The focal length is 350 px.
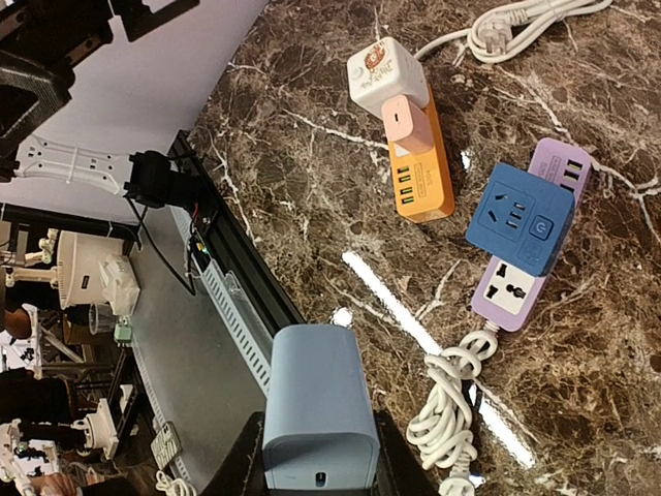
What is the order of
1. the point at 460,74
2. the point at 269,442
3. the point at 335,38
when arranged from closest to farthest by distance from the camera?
the point at 269,442 < the point at 460,74 < the point at 335,38

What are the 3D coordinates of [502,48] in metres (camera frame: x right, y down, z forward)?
(0.180, -0.198, 0.280)

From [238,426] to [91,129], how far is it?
649 mm

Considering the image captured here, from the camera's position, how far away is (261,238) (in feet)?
1.639

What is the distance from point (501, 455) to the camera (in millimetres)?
256

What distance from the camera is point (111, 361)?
114.42 inches

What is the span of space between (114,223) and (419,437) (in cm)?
82.5

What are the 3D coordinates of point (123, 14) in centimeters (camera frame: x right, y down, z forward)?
(-13.0, -15.4, 17.3)

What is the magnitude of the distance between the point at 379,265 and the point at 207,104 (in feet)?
1.754

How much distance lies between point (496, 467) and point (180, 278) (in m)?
0.591

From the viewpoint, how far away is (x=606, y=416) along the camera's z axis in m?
0.202

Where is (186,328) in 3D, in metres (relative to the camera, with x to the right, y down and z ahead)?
(-0.248, 0.146, 0.611)

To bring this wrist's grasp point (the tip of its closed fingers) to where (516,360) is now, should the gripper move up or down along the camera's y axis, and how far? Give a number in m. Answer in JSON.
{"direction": "down", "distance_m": 0.045}

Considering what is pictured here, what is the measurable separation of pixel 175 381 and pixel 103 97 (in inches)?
23.39

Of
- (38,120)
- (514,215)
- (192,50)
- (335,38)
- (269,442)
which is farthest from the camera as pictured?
(192,50)

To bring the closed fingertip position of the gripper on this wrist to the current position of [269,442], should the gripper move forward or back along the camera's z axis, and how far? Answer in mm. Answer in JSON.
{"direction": "back", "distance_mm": 24}

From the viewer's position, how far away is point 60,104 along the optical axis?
10.8 centimetres

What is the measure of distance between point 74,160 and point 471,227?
1.755 feet

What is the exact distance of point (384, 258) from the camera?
0.367 meters

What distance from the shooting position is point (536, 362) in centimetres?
25.3

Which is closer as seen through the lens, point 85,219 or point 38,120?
point 38,120

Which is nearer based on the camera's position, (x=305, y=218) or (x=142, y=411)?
(x=305, y=218)

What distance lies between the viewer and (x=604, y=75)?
22.6 centimetres

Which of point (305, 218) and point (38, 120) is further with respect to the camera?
point (305, 218)

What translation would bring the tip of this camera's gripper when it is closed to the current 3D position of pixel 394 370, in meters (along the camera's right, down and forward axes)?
(0.074, 0.072, 0.248)

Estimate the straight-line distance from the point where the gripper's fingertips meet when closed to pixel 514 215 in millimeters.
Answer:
182

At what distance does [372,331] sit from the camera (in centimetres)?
36.5
